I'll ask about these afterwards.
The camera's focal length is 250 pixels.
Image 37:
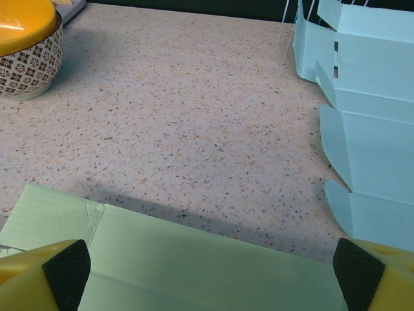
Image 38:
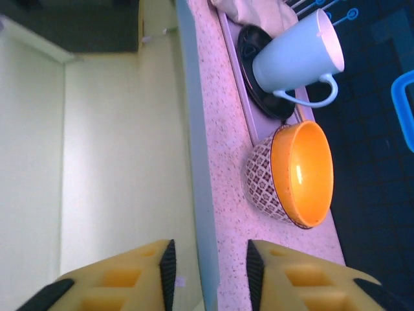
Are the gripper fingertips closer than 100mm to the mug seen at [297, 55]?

No.

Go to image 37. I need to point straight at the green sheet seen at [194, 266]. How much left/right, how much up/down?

9mm left and 47mm down.

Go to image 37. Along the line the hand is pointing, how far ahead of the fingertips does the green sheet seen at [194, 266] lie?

Approximately 34mm.

